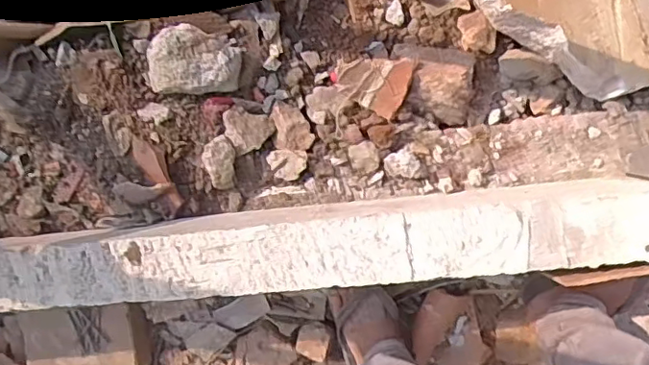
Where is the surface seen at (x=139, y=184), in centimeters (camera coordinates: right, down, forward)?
(-23.0, 0.3, 71.2)

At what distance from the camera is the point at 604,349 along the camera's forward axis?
75.1cm

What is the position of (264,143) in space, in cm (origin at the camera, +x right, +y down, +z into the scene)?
(-8.0, -5.2, 76.6)

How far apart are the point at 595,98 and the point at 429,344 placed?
0.460 m

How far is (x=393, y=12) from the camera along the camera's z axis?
73.7 cm

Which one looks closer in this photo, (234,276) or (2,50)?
(234,276)

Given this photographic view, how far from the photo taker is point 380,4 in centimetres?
73.6

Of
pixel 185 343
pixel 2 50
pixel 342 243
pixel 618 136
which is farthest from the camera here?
pixel 185 343

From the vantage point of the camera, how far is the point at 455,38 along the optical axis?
749 millimetres

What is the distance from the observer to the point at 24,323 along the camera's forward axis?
3.017 ft

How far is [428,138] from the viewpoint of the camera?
2.491 feet

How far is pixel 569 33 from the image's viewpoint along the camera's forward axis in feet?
2.224

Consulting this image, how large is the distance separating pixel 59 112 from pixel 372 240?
40.7 centimetres

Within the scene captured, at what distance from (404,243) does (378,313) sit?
1.072ft

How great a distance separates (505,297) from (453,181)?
30.6 centimetres

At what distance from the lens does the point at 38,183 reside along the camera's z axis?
0.707m

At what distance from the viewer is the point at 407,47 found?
0.739m

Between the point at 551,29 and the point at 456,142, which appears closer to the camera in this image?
the point at 551,29

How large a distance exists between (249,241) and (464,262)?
226 mm

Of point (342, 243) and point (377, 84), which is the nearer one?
point (342, 243)

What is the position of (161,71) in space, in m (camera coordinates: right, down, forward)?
(-0.190, -0.130, 0.670)

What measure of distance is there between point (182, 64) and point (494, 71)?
1.354 ft

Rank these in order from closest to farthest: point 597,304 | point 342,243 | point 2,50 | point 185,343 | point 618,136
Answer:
point 342,243, point 2,50, point 618,136, point 597,304, point 185,343
